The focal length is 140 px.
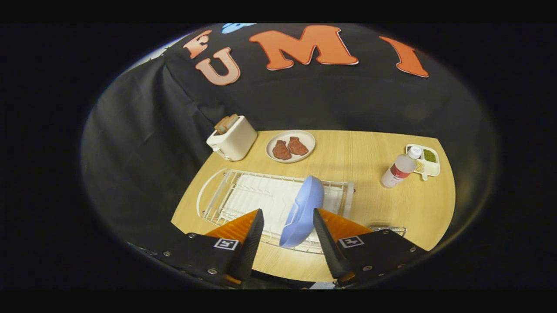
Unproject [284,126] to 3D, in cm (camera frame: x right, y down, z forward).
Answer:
(1.2, -22.0, 73.7)

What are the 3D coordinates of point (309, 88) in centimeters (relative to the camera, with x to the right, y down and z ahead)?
(10.9, -34.0, 49.8)

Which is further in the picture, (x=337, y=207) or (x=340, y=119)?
(x=340, y=119)

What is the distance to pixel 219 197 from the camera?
1.698ft

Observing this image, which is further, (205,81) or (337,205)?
(205,81)

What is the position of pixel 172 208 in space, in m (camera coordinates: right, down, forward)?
(-0.842, 0.408, 0.786)

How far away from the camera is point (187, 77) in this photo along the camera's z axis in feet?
1.854

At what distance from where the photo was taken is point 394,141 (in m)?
0.426

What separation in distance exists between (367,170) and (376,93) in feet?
1.119

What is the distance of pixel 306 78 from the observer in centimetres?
46.0

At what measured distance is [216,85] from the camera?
0.605 m

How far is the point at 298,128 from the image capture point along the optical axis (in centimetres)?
71.5

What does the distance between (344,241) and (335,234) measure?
17mm

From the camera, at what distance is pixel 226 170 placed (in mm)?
607

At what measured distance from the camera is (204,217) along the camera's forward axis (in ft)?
1.356

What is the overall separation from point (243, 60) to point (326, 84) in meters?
0.373

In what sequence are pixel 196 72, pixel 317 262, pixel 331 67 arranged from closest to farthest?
pixel 317 262 < pixel 331 67 < pixel 196 72

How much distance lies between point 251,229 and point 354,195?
0.363 m

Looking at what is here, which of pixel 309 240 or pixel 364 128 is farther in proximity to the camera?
pixel 364 128

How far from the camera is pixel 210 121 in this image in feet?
2.896

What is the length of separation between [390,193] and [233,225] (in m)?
0.429

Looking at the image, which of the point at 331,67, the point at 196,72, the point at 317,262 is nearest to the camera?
the point at 317,262

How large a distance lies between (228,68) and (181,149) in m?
0.707
